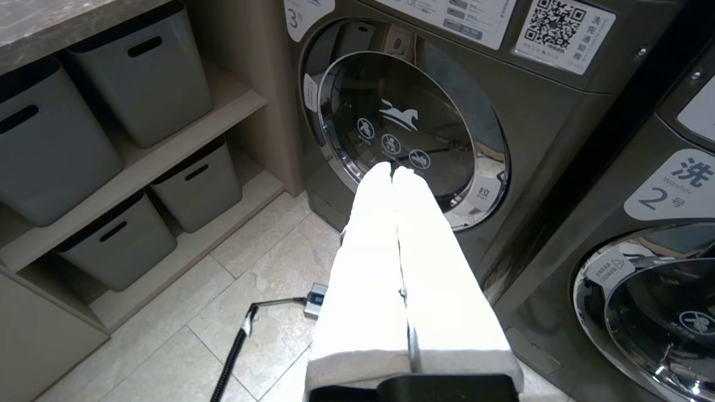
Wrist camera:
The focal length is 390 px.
Question: Would point (100, 195) be farther from the viewpoint than point (188, 341)? (yes/no)
Answer: No.

Question: Depth to point (329, 251), please. Answer in cm. Number only.
Answer: 137.3

Question: How far does point (6, 241) lie from the point of view of this shot, in cm? Number only.
Answer: 83.4

Question: I need to know: is point (259, 102) over 200 cm from the camera? (yes/no)
Answer: No.

